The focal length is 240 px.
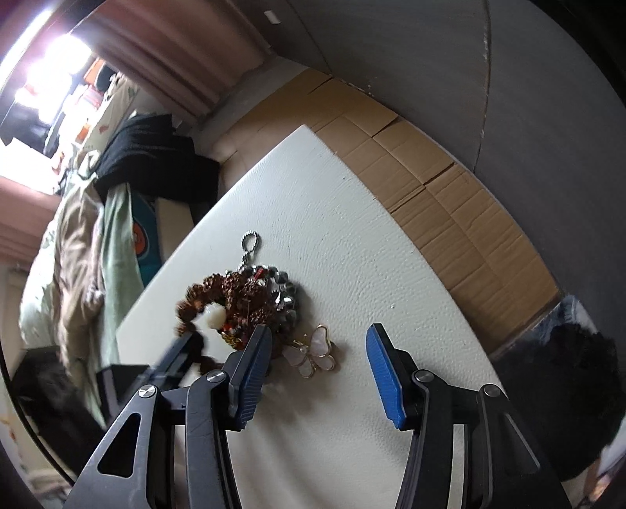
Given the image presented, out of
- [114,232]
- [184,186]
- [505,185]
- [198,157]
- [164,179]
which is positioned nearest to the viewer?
[505,185]

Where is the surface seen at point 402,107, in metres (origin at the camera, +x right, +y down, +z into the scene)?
(0.268, -0.505, 0.594)

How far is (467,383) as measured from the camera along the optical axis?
0.350 ft

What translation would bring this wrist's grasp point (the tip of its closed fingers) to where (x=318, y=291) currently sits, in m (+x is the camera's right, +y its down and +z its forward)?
(0.000, -0.022, 0.032)

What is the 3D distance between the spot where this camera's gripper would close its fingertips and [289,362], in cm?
4.4

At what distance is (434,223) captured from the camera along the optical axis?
549 millimetres

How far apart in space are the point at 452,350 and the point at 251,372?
106mm

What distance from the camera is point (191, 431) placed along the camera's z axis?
0.049 metres

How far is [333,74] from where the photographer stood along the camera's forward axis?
78.9cm

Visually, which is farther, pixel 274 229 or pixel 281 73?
pixel 281 73

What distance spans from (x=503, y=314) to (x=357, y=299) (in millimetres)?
505

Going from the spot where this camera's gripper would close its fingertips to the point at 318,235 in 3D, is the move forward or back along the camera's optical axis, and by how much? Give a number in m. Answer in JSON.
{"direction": "forward", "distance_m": 0.040}

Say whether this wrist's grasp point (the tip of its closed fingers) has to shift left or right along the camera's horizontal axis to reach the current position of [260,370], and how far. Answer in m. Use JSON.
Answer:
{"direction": "left", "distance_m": 0.025}

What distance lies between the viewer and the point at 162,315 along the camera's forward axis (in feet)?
0.794

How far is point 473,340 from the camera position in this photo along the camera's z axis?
11.0 cm

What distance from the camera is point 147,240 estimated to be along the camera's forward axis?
565mm

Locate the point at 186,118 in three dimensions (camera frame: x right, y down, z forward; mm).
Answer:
(-798, -922, 1107)

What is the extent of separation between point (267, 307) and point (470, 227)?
0.558 m

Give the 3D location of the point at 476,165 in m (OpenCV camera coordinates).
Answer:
(0.410, -0.266, 0.477)

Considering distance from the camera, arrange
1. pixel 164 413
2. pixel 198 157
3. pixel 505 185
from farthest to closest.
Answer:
pixel 198 157 → pixel 505 185 → pixel 164 413

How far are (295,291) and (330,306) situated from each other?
0.028 metres

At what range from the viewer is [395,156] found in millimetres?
631

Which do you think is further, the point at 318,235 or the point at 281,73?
the point at 281,73

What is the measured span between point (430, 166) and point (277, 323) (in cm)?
63.6

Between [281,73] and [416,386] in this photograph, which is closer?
[416,386]

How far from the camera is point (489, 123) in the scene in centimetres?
32.5

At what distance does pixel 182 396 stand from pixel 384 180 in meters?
0.680
